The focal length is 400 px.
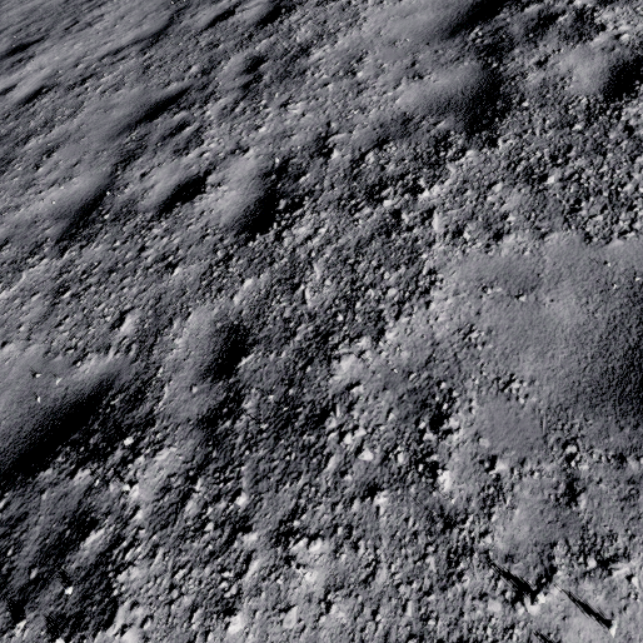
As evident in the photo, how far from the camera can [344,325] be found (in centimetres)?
269

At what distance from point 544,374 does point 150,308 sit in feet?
9.41

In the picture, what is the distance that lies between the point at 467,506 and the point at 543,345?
3.21ft

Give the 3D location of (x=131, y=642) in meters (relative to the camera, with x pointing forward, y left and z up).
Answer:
(2.14, 0.95, -1.61)

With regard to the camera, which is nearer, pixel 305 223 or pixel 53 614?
pixel 53 614

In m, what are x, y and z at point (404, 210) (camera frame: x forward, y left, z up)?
(3.05, -0.65, 0.87)

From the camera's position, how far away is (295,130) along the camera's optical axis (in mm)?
4013

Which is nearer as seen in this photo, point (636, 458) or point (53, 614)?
point (636, 458)

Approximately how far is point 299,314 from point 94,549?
6.00 feet

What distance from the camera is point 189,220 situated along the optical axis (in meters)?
3.74

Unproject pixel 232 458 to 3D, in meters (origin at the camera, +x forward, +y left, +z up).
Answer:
(2.46, 0.53, -0.81)

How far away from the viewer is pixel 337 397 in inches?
96.6

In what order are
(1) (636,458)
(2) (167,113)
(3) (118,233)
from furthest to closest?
(2) (167,113), (3) (118,233), (1) (636,458)

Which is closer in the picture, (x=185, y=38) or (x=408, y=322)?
(x=408, y=322)

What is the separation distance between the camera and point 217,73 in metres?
5.18

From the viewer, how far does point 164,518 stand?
2.40m

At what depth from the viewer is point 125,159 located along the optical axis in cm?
465

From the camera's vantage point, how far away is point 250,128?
4270mm

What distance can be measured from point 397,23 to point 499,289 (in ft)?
13.0

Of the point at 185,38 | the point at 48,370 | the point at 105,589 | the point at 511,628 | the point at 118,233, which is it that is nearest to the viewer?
the point at 511,628

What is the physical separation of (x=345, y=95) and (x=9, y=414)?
4.13 metres

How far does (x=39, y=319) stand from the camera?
3.62m

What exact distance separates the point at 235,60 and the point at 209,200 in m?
2.72
